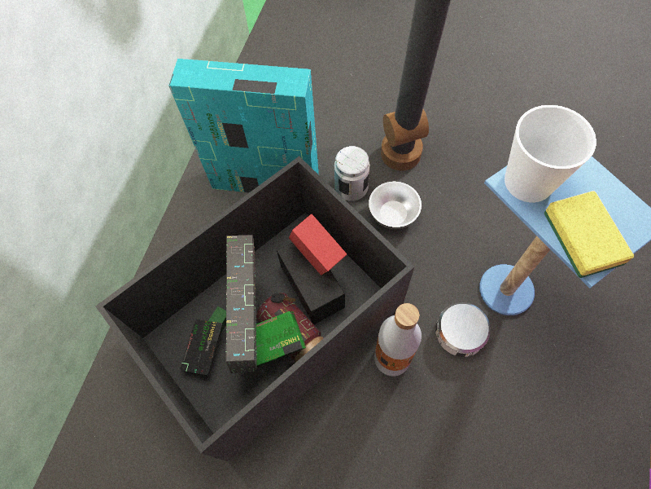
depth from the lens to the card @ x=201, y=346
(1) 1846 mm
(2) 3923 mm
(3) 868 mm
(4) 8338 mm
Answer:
(3)
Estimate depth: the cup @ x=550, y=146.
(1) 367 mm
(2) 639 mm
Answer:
(2)
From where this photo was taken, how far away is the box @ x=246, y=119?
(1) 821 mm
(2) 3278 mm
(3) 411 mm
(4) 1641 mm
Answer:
(1)
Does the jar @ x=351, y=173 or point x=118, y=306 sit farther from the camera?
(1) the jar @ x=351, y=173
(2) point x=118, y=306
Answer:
(1)
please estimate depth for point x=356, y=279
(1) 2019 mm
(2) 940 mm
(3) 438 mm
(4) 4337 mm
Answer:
(2)
